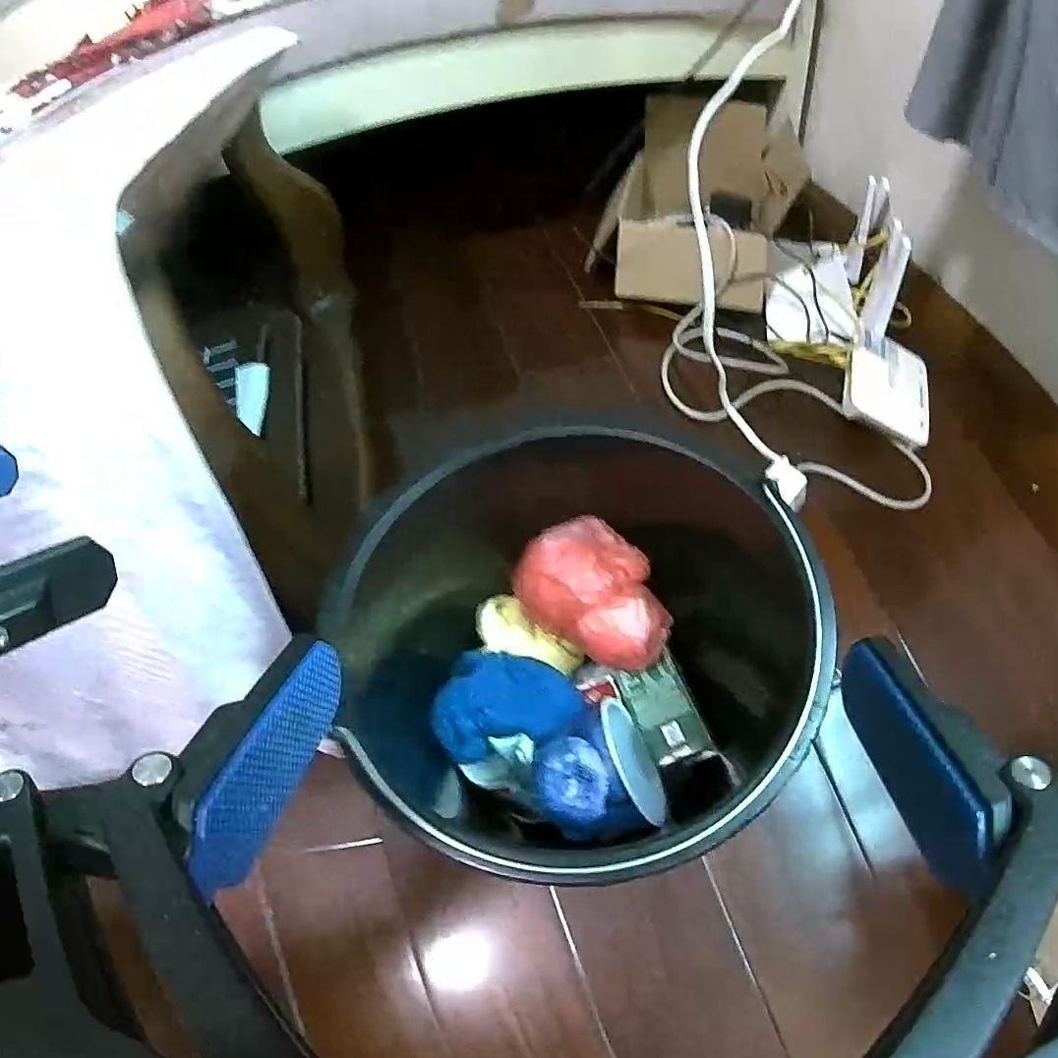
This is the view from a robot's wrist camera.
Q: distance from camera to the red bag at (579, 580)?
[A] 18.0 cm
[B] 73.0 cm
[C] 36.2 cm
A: C
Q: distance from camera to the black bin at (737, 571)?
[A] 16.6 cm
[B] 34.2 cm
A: B
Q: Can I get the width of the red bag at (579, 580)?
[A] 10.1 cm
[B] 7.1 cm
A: B
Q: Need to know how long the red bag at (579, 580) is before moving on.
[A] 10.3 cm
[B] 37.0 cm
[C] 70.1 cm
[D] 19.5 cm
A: A
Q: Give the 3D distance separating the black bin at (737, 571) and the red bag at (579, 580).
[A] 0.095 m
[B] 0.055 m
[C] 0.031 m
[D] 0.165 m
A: A
